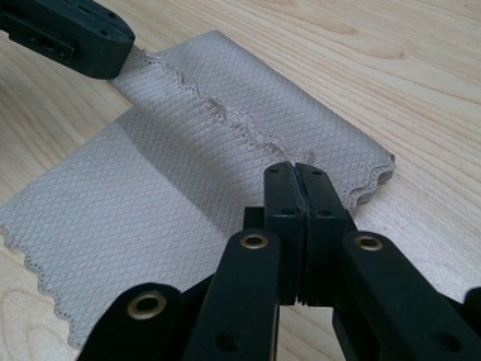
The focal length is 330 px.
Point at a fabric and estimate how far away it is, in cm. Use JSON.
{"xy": [125, 220], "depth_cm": 15.3}
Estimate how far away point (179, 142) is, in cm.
12.5
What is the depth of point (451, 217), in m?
0.143
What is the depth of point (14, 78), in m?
0.202
